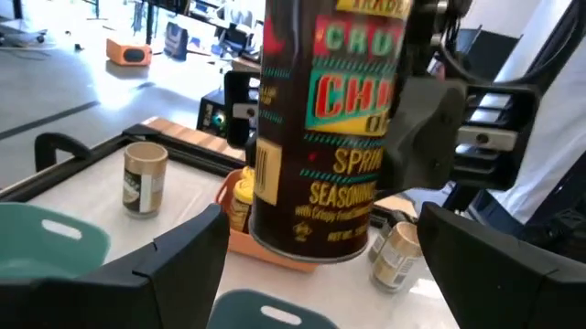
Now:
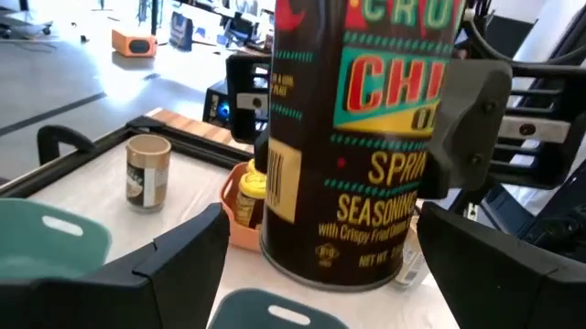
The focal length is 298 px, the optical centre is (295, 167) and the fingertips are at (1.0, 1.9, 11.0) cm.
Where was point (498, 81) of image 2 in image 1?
[453, 97]
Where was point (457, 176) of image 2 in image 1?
[421, 177]
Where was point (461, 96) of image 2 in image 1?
[422, 109]
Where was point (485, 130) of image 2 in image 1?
[445, 138]
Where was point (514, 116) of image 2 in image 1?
[471, 127]
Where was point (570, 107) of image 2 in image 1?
[517, 120]
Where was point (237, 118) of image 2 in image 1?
[233, 126]
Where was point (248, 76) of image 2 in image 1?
[244, 89]
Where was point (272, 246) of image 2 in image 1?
[258, 226]
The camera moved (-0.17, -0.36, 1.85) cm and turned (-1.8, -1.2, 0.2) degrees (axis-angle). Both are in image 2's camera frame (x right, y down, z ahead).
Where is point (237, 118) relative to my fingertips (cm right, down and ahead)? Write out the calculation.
Same point in image 1: (233, 126)
Lens distortion: small
With the camera's turn undone = (233, 126) rotated by (1.8, 1.2, -0.2) degrees = (239, 117)
Parallax in x = 239 - 237 = 2 px, too small to triangulate
Depth by eye: about 19.4 cm
Right of the camera = (x - centre x) * depth / focal length = (237 - 295) * 19.4 / 298 = -3.8 cm
Down from the camera = (y - centre y) * depth / focal length = (118 - 167) * 19.4 / 298 = -3.2 cm
Offset = (right, down, depth) - fingertips = (-3.8, -3.2, 19.4) - (1.0, 1.9, 11.0) = (-4.8, -5.1, 8.4) cm
Would the fingertips close on that exact spot? no
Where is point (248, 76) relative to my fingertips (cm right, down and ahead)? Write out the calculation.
Same point in image 1: (244, 89)
Lens distortion: small
With the camera's turn undone = (244, 89) rotated by (1.8, 1.2, -0.2) degrees = (250, 79)
Parallax in y = 79 - 76 = 3 px, too small to triangulate
Depth by eye: about 19.0 cm
Right of the camera = (x - centre x) * depth / focal length = (248 - 295) * 19.0 / 298 = -3.0 cm
Down from the camera = (y - centre y) * depth / focal length = (76 - 167) * 19.0 / 298 = -5.8 cm
Offset = (right, down, depth) - fingertips = (-3.0, -5.8, 19.0) - (1.0, 1.9, 11.0) = (-4.0, -7.7, 8.0) cm
Would the fingertips close on that exact spot? no
